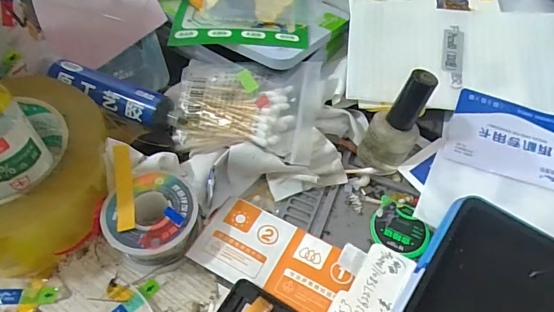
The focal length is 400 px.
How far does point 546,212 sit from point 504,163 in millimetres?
39

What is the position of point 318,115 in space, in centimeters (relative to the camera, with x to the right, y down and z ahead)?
(3.0, -2.9, 28.8)

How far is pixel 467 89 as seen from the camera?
0.931 feet

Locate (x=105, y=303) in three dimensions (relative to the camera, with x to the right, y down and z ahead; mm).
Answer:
(-99, 85, 229)

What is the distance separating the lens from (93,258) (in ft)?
0.803

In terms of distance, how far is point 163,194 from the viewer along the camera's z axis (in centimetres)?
24.0

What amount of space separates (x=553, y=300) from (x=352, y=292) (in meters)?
0.109

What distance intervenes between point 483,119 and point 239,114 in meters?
0.169

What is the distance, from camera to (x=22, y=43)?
0.284 meters

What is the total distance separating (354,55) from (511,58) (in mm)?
116

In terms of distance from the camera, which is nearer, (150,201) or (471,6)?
(150,201)

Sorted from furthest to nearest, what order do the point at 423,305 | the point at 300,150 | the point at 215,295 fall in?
the point at 300,150, the point at 215,295, the point at 423,305

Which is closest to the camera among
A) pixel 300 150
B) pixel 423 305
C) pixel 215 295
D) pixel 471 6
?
pixel 423 305

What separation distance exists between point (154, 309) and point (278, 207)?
9.7 centimetres

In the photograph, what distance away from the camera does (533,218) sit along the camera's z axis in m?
0.249

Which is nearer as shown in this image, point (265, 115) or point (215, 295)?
point (215, 295)

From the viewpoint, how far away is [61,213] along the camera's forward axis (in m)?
0.236

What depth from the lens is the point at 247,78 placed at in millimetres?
278

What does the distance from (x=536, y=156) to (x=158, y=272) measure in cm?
25.7

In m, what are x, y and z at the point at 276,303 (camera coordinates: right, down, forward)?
(0.000, 0.081, 0.220)

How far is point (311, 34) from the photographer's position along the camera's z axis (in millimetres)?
295

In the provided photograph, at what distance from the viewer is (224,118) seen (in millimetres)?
272

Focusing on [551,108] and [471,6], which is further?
[471,6]
